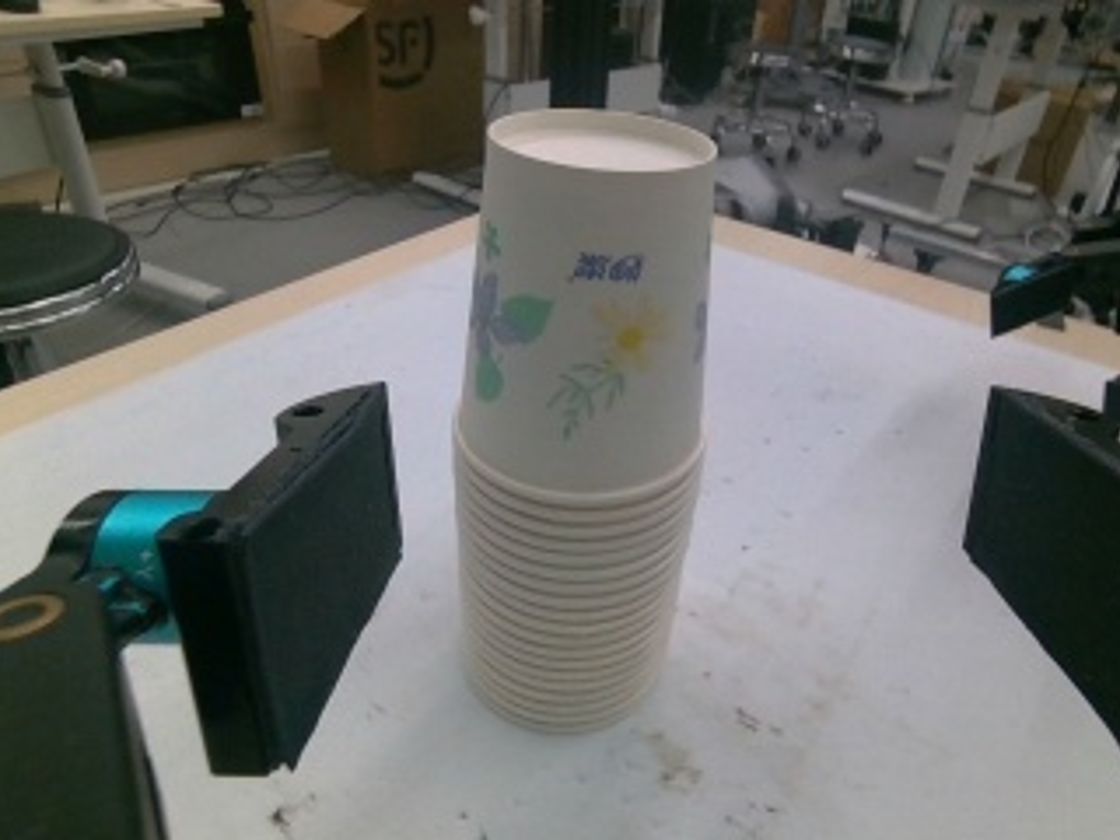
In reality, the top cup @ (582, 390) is 5.5 cm wide.
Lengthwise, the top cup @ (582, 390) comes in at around 9.5 cm.
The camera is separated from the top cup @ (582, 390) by 17.7 cm.
